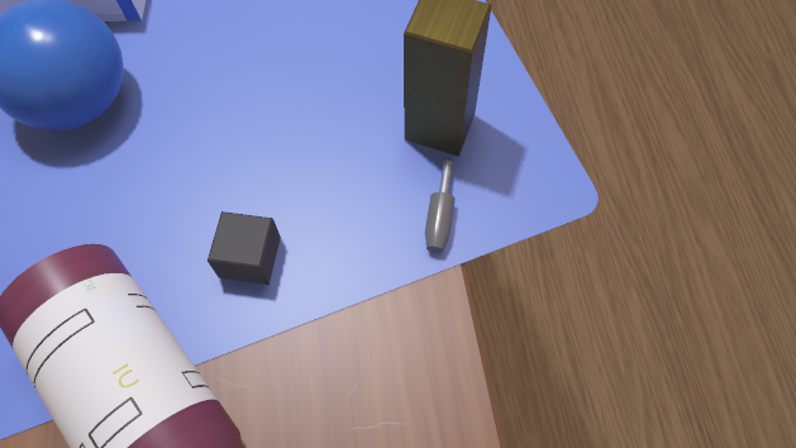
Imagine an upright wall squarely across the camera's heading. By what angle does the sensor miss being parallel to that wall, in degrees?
66
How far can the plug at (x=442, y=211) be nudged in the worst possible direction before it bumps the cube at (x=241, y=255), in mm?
61
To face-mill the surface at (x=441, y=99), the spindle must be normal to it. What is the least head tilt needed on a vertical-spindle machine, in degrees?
90
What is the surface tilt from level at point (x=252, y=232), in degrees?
0
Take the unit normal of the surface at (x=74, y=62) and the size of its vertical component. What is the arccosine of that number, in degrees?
51
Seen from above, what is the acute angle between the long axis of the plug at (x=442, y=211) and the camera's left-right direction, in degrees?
80
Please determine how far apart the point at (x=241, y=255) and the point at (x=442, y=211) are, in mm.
83
